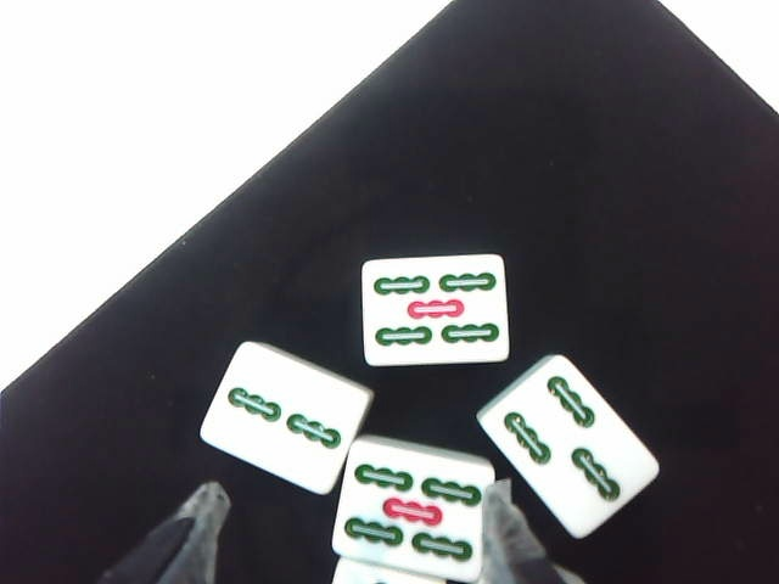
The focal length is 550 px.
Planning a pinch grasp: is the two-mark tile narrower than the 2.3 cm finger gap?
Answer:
no
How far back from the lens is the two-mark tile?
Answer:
~16.7 cm
